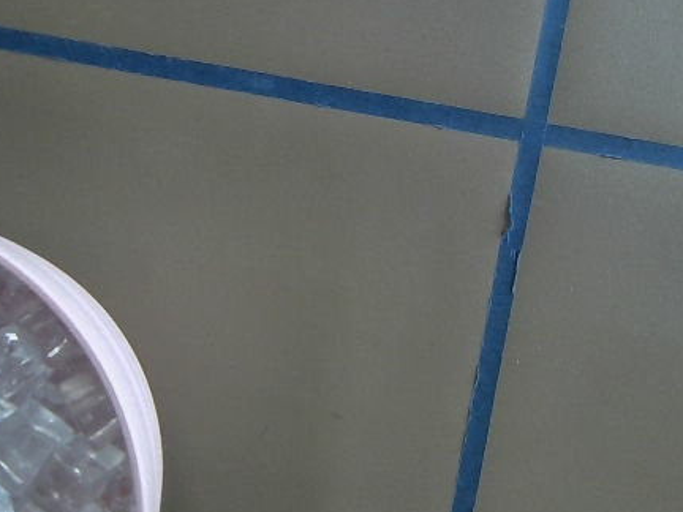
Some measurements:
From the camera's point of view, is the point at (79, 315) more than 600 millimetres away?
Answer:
no
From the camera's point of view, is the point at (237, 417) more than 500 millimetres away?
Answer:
no
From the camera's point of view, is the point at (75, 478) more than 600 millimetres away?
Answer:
no
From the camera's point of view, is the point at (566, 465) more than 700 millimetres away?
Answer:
no
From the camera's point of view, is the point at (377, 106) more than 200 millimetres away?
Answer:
yes
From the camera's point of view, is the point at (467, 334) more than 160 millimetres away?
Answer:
yes
